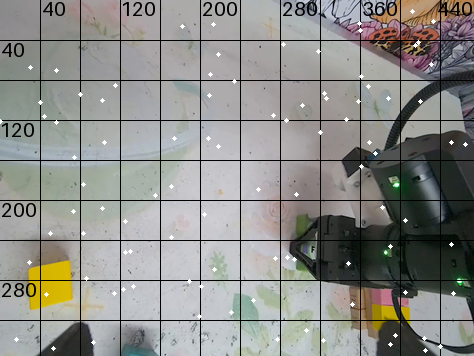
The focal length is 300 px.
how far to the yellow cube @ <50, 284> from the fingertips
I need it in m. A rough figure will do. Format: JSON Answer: {"result_m": 0.21}
